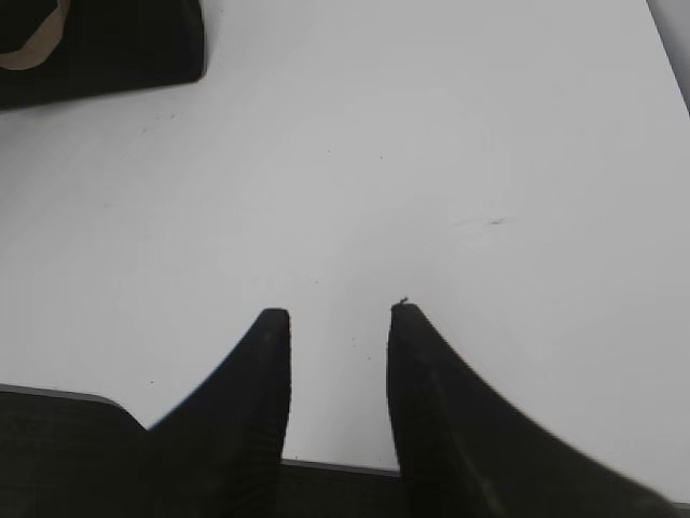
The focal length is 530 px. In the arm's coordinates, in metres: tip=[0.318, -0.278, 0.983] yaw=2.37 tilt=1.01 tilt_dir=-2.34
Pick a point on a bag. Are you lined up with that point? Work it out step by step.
Bag: at (96, 44)
Going straight down, the gripper lands at: (332, 494)
Gap right in the image: about -0.189 m
Gap up in the image: about 0.321 m
Image right, in the arm's axes = (cos(yaw), sin(yaw)) = (cos(2.37), sin(2.37)) = (-0.717, 0.697)
Image up, in the arm's axes = (-sin(yaw), cos(yaw)) = (-0.697, -0.717)
Move = gap right * image right + gap up * image up = -0.189 * (-0.717, 0.697) + 0.321 * (-0.697, -0.717) = (-0.088, -0.362) m
Target = tip + move = (0.318, -0.278) + (-0.088, -0.362) = (0.230, -0.640) m
Distance to move = sqrt((-0.088)^2 + (-0.362)^2) = 0.373 m
Lined up (within 0.02 m)? 0.373 >= 0.02, so no
